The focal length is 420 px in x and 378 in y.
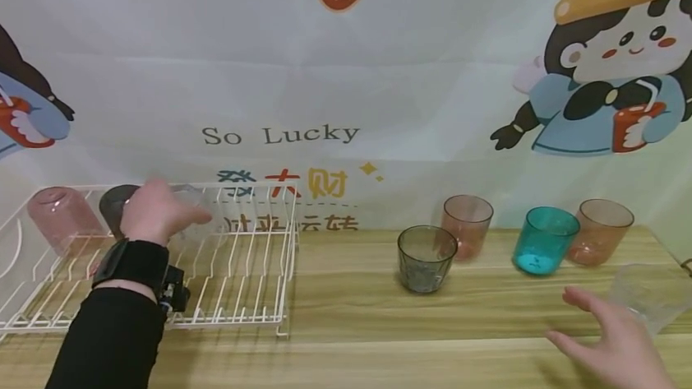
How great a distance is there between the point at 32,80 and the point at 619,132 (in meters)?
0.787

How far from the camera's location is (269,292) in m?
0.616

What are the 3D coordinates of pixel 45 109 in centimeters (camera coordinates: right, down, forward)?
(-40.1, -12.6, 58.2)

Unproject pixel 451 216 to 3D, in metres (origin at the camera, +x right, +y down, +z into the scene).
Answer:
(0.162, 0.039, 0.645)

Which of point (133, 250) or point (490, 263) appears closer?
point (133, 250)

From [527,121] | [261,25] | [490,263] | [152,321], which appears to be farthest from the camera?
[490,263]

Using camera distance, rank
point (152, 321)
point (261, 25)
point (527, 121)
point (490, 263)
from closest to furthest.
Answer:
point (152, 321) → point (261, 25) → point (527, 121) → point (490, 263)

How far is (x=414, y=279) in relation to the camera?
0.602 metres

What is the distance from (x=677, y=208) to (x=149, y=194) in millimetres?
761

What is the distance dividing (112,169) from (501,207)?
2.070 ft

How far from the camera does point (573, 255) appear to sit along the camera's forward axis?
0.697m

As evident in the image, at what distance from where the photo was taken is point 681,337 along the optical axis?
1.710 ft

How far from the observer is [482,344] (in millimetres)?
540

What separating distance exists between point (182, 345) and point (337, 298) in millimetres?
220

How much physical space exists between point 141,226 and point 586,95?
57.0 cm

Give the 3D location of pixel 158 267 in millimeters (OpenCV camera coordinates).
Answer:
(-183, 80, 414)

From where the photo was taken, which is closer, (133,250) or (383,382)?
(133,250)

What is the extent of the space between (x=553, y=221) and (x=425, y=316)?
0.248 metres

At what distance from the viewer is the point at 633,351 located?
0.400 metres

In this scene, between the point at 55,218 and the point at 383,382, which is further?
the point at 55,218

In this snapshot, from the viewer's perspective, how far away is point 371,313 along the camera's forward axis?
1.930 feet

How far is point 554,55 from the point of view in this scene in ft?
1.678

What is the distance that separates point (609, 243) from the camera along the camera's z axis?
2.092ft
